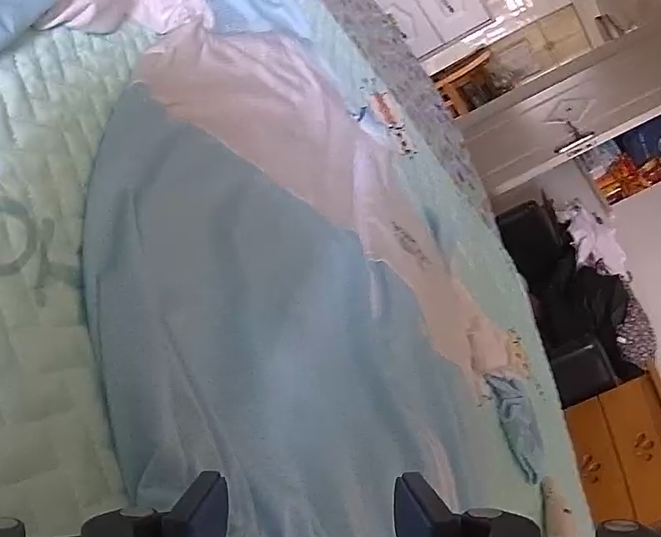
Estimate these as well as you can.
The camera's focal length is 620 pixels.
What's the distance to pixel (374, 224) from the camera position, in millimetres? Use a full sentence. The range from the camera to pixel (374, 224) is 558 millimetres.
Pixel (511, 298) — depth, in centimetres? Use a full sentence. Relative to the camera, pixel (511, 298) sits at a depth of 108.2 centimetres.
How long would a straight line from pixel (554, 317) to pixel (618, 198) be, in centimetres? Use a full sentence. Pixel (554, 317) and pixel (618, 198) sit about 111.0 centimetres from each other.
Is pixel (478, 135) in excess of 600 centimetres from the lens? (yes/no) No.
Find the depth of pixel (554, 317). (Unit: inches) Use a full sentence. The range from the camera to pixel (554, 317) is 78.3 inches.
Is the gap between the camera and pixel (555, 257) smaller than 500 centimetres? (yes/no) Yes.
